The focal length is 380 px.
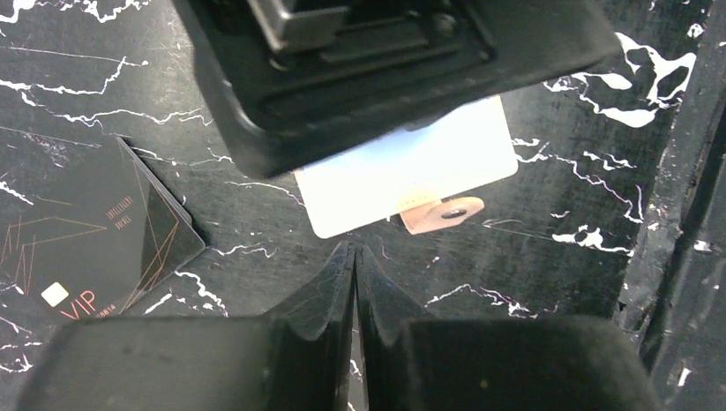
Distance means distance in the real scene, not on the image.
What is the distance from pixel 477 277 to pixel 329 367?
0.490ft

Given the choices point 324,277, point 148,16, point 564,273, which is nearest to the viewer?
point 324,277

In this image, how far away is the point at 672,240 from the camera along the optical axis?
0.203 meters

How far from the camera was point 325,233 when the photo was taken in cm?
18.4

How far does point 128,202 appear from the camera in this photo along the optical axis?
0.178 m

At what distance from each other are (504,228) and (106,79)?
0.206 meters

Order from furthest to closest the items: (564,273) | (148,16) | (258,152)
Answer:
(564,273) > (148,16) > (258,152)

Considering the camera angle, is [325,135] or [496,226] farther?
[496,226]

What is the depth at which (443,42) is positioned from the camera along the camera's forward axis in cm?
6.2

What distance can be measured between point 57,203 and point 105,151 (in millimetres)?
35

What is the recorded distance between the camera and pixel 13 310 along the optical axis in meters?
0.193

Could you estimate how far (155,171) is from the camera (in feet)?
0.605

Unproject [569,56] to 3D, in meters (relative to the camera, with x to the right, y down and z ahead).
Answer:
(0.044, -0.032, 0.082)

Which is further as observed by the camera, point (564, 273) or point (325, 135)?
point (564, 273)

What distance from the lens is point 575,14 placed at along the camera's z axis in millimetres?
88

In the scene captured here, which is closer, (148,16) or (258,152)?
(258,152)

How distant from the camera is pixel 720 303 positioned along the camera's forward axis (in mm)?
208

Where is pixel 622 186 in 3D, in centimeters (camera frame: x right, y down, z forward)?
(13.2, -1.0, 19.3)

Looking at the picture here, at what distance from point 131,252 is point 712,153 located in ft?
0.971

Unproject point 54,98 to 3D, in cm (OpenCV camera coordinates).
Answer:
(-14.7, -5.1, 17.7)

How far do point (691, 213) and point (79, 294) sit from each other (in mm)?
316

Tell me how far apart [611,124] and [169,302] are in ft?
0.789

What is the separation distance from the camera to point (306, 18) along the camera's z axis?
4.4 cm
